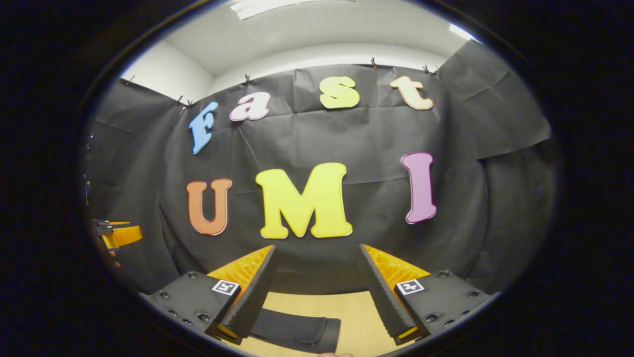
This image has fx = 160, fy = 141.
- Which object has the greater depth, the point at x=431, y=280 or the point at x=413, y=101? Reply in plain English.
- the point at x=413, y=101
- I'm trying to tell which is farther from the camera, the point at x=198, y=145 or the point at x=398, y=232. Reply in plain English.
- That would be the point at x=198, y=145.
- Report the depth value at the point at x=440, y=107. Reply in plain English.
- Depth: 559 mm.
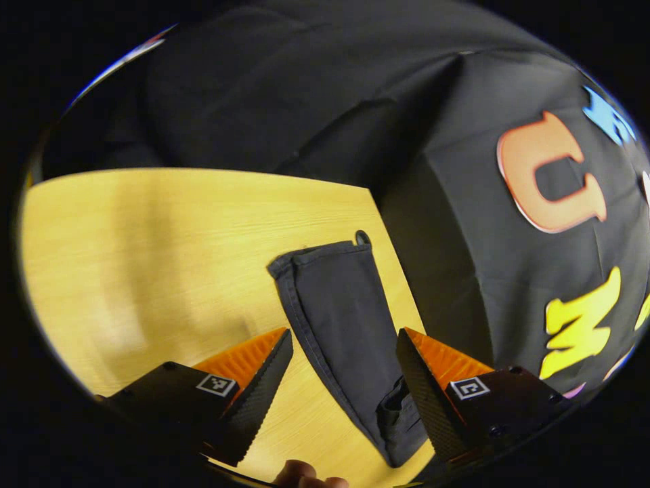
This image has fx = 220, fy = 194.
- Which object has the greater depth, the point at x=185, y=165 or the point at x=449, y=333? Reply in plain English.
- the point at x=185, y=165
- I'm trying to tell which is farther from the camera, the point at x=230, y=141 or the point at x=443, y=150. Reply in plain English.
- That would be the point at x=230, y=141.
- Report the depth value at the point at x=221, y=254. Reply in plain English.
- Depth: 254 mm.
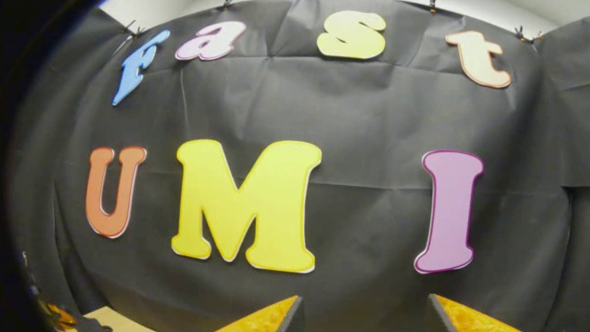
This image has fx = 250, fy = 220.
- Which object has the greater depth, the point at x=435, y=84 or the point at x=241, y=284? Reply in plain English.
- the point at x=435, y=84
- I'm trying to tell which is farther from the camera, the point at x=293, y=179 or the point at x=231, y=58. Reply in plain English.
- That would be the point at x=231, y=58.
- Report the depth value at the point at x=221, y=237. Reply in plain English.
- Depth: 497 mm.
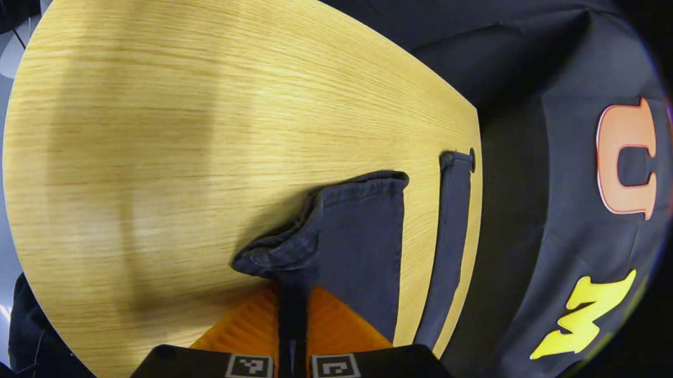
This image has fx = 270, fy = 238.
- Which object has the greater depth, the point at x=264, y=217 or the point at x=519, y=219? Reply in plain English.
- the point at x=519, y=219
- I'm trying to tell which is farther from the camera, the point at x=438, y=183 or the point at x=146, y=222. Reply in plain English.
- That would be the point at x=438, y=183.
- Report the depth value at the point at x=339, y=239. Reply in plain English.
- Depth: 178 mm.
